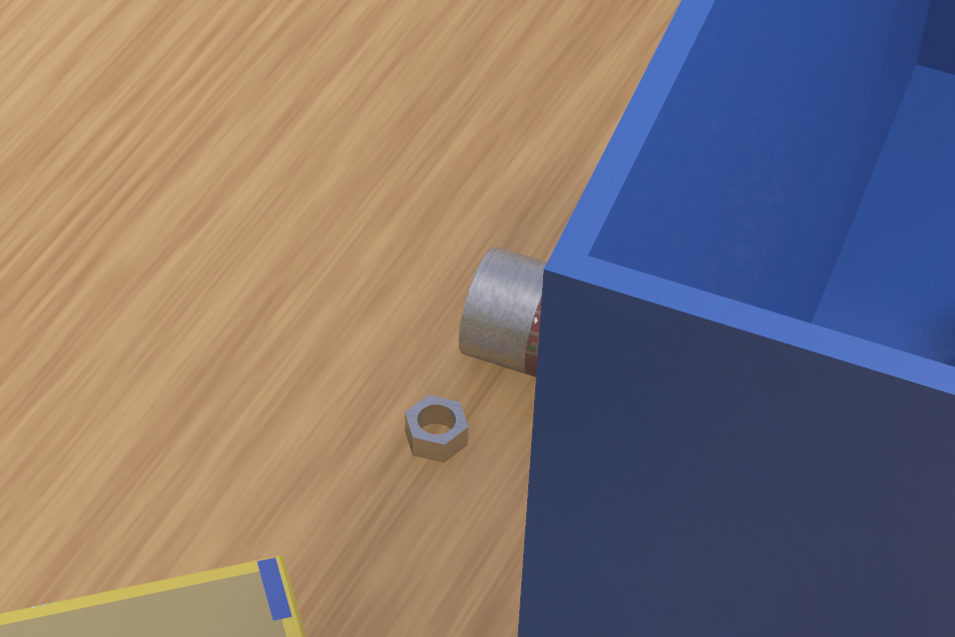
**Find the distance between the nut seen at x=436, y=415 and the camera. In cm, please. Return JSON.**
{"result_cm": 57.5}

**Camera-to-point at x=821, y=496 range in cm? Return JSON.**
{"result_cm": 32.1}

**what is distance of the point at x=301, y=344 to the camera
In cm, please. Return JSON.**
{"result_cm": 59.1}

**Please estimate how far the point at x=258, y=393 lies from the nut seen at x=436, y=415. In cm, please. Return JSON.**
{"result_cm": 4.2}

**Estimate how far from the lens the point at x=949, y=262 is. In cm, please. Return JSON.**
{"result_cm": 61.1}

